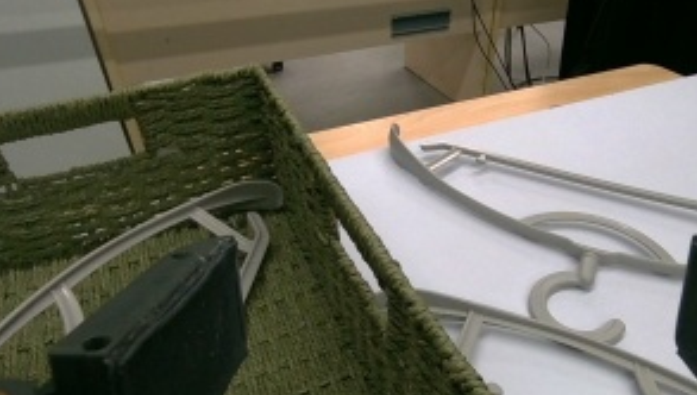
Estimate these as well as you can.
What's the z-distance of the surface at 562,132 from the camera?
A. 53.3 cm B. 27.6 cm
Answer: A
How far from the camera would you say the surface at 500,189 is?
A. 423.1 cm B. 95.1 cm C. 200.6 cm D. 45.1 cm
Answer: D
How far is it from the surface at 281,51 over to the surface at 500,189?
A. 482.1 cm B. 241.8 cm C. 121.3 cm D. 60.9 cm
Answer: C
